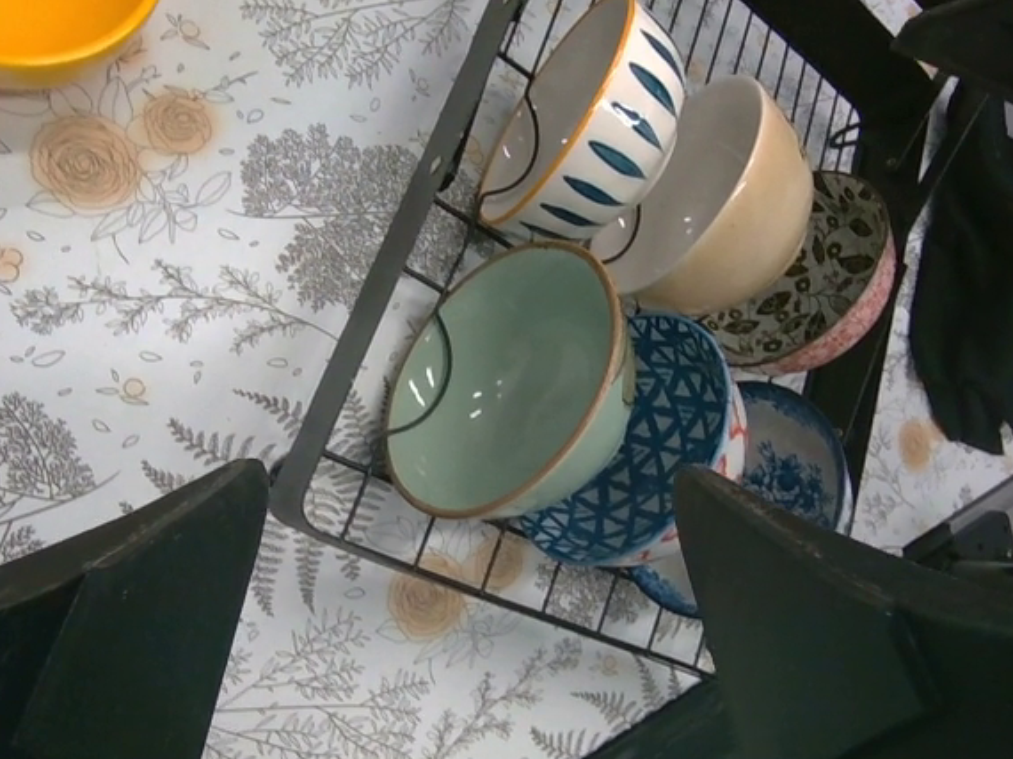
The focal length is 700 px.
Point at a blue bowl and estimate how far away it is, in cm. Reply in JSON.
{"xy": [621, 512], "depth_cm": 28.9}
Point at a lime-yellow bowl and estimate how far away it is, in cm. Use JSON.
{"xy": [4, 23], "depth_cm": 24.8}
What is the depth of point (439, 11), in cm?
36.0
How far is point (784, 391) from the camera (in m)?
0.34
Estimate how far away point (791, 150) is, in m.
0.29
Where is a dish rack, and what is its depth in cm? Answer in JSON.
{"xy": [782, 22], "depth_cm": 44.2}
